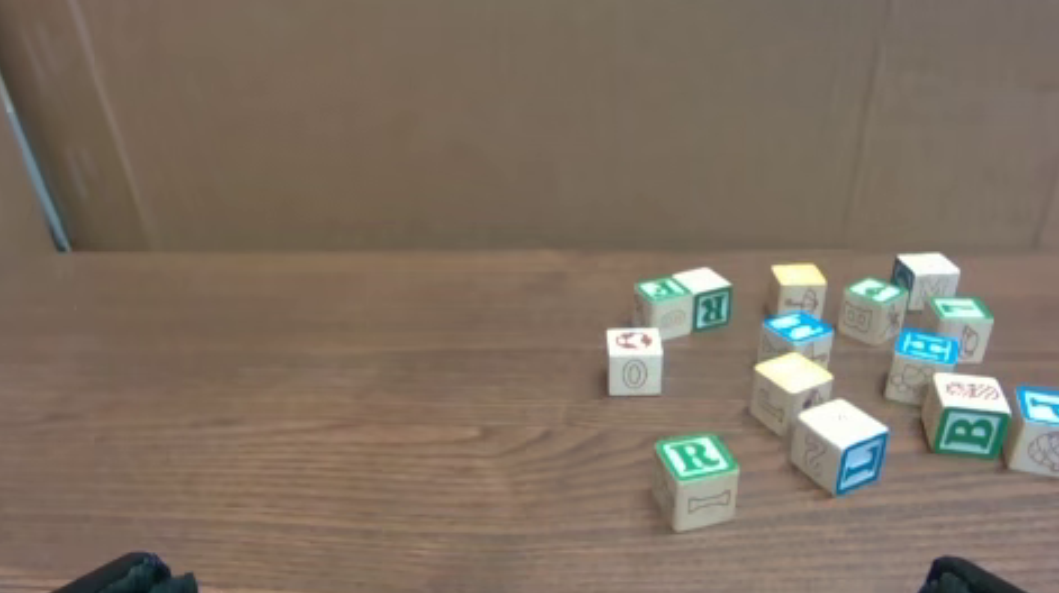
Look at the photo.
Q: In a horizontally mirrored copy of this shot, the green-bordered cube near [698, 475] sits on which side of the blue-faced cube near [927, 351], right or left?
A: Right.
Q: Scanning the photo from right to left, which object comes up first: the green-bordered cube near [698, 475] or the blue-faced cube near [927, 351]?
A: The blue-faced cube.
